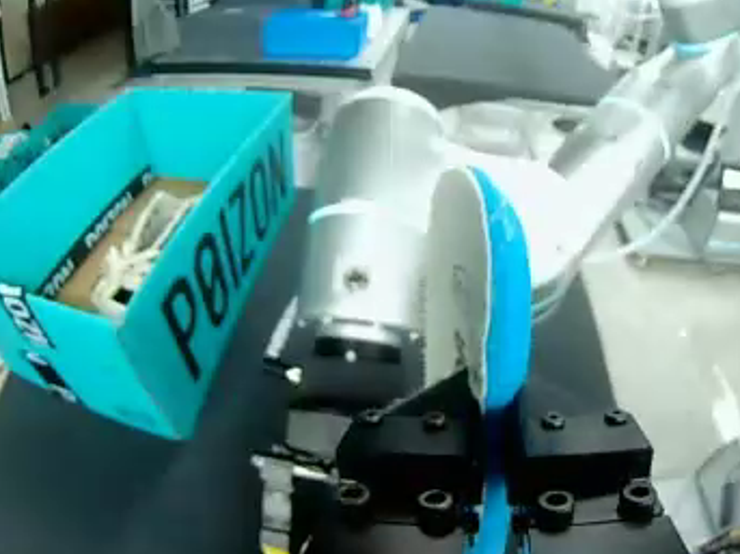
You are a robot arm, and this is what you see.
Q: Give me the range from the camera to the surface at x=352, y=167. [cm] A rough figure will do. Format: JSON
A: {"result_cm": 33}
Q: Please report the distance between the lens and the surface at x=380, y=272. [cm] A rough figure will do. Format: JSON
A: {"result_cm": 31}
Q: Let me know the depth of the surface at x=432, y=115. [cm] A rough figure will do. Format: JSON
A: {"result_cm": 35}
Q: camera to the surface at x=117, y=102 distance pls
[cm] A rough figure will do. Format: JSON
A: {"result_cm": 59}
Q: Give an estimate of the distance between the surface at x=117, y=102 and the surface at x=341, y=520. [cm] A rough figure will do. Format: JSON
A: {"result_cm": 70}
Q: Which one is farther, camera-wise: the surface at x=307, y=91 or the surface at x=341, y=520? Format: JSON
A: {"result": "surface at x=307, y=91"}
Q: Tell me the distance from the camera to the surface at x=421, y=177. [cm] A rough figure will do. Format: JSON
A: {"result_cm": 33}
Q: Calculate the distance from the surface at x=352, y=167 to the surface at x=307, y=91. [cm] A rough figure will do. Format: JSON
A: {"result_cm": 105}
